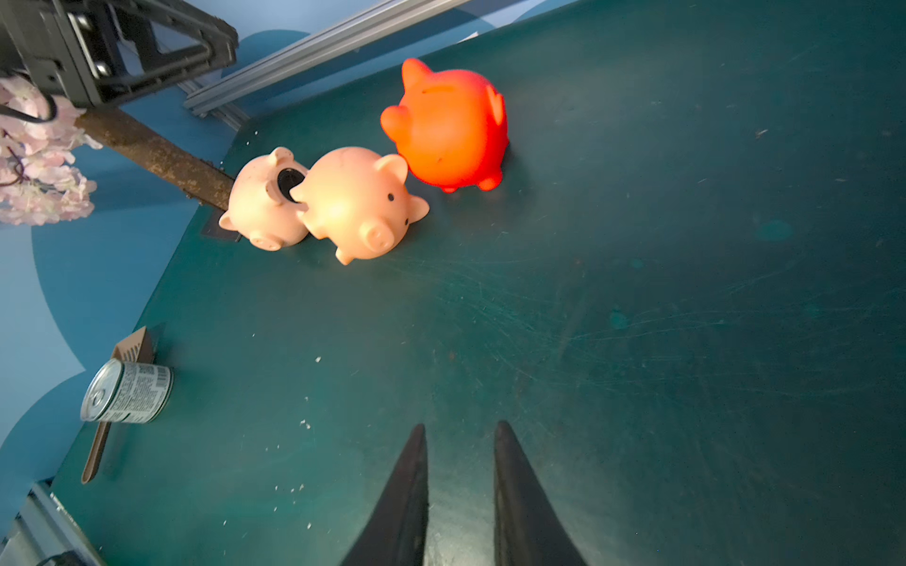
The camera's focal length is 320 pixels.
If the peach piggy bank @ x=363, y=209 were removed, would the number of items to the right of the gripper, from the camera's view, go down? no
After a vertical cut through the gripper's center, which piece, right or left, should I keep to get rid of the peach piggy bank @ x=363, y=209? right
